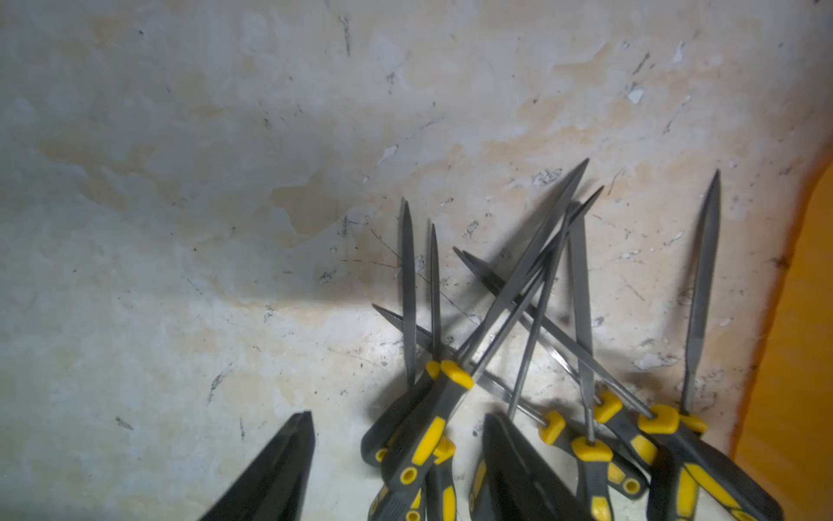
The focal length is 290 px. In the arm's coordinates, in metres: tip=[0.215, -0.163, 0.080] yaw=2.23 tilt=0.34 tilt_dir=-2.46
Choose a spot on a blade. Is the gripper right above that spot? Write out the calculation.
Blade: at (710, 218)
Spot straight below the gripper: (404, 341)
Gap right in the image ≈ 0.157 m
Gap up in the image ≈ 0.063 m
Image right, in the arm's axes = (cos(yaw), sin(yaw)) = (cos(2.23), sin(2.23)) = (-0.612, 0.790)
Image up, in the arm's axes = (-sin(yaw), cos(yaw)) = (-0.790, -0.612)
Move = gap right × image right + gap up × image up = 0.157 × (-0.612, 0.790) + 0.063 × (-0.790, -0.612) = (-0.146, 0.085) m
New position = tip + move = (0.215, -0.163) + (-0.146, 0.085) = (0.069, -0.078) m
Length of the move = √((-0.146)² + 0.085²) = 0.169 m
Lined up (within 0.02 m)? 0.169 ≥ 0.02, so no
